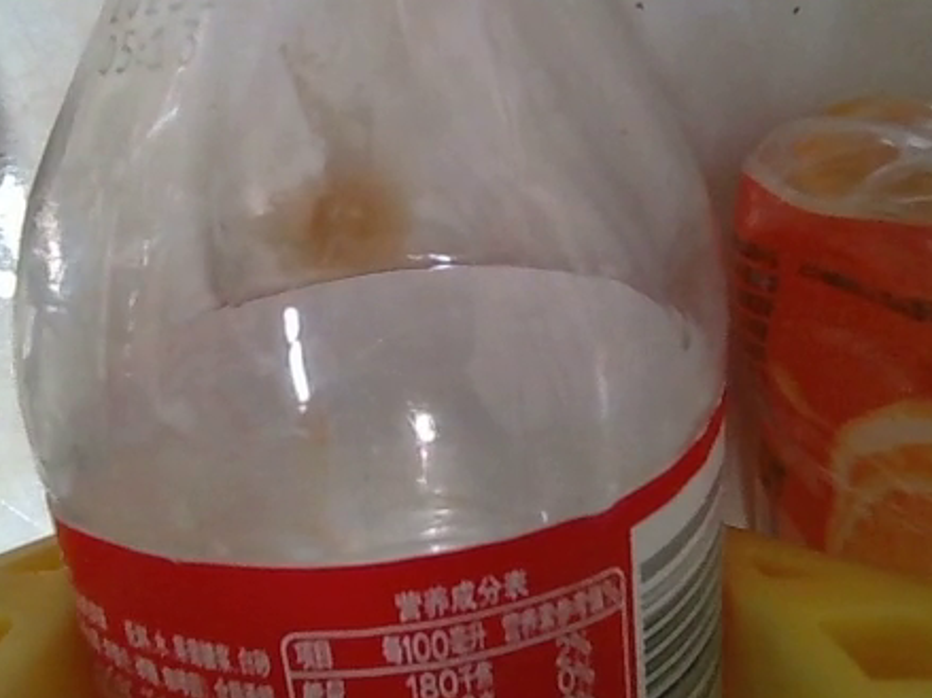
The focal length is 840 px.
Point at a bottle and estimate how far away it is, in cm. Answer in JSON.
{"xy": [370, 312], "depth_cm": 6.5}
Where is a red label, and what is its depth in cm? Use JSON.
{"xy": [493, 643], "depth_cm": 5.9}
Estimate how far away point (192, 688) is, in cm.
6.0
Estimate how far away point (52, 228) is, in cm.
9.7
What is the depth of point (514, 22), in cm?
10.4
